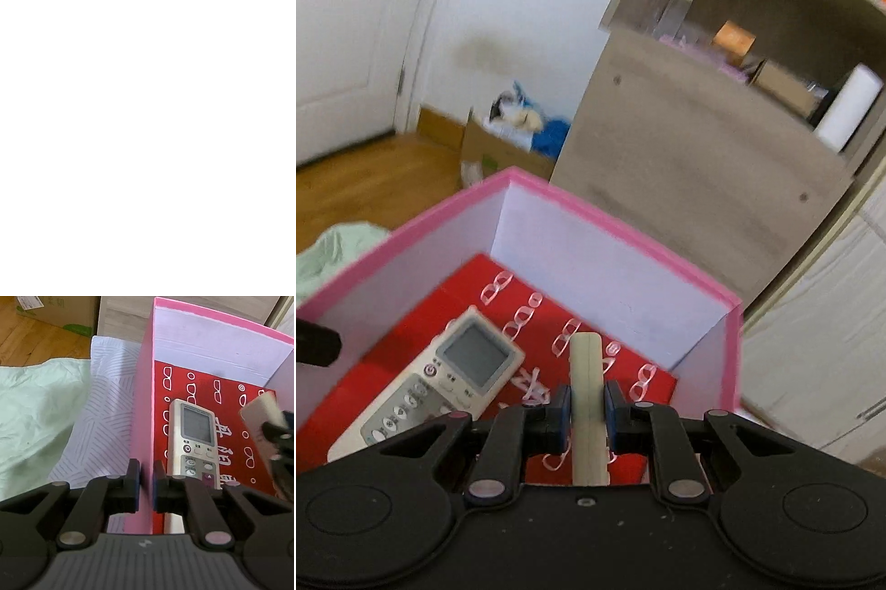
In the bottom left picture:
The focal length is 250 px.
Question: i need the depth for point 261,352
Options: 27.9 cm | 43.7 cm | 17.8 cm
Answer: 27.9 cm

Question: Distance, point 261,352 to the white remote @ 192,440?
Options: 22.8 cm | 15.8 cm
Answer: 15.8 cm

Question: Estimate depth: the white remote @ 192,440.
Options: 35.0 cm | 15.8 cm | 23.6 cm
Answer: 23.6 cm

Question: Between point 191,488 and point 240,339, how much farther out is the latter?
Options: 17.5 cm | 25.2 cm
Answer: 17.5 cm

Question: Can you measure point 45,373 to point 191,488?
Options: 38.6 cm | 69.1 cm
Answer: 69.1 cm

